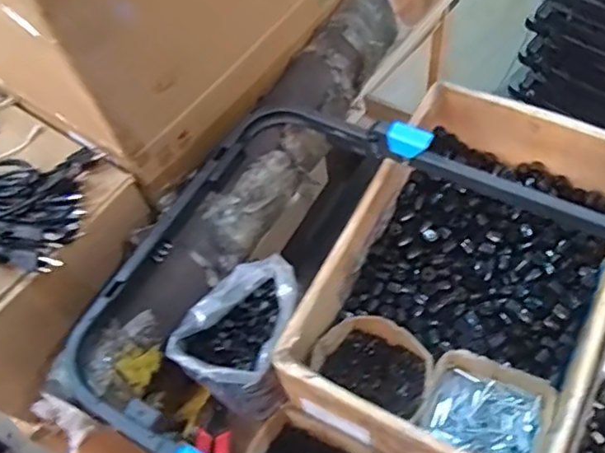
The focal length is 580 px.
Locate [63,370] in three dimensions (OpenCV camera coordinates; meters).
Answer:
(-0.291, 0.177, 0.729)

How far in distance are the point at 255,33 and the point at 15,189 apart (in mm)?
397

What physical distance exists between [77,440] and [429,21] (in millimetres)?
1092

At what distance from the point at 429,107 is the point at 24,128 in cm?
60.7

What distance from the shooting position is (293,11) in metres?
0.926

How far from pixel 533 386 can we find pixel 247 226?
0.451 m

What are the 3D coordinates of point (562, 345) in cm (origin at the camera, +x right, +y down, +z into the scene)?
(36.0, 16.5, 78.2)

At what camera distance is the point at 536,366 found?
77.3cm

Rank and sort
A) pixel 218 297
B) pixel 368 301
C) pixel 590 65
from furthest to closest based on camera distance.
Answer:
pixel 590 65 → pixel 368 301 → pixel 218 297

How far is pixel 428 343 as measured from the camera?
0.827 metres

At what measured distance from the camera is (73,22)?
636mm

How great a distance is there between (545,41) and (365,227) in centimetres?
113.9

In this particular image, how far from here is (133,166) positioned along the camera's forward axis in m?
0.815

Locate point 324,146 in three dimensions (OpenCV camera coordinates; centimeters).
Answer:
(3.5, -12.5, 91.6)

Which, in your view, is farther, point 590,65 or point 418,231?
point 590,65

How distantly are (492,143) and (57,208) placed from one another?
668 millimetres

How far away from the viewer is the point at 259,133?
0.869 metres

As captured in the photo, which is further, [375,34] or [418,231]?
[375,34]

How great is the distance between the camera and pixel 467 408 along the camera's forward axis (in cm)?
78.0

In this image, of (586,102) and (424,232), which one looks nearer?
(424,232)

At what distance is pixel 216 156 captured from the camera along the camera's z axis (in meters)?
0.834

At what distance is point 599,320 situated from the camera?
2.251 ft

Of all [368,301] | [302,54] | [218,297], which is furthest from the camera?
[302,54]
